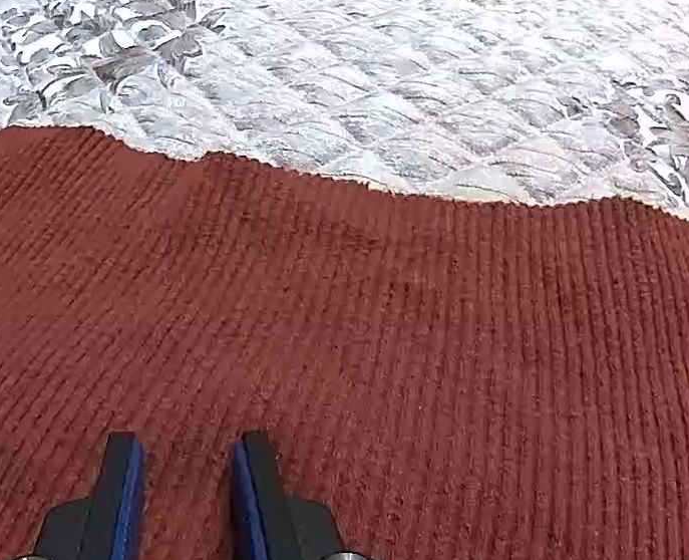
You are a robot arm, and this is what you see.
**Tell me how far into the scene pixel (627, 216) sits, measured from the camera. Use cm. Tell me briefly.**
17.1cm, roughly.

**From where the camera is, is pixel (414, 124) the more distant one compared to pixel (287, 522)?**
Yes

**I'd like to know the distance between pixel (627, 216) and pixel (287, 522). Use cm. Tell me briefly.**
~13.5cm

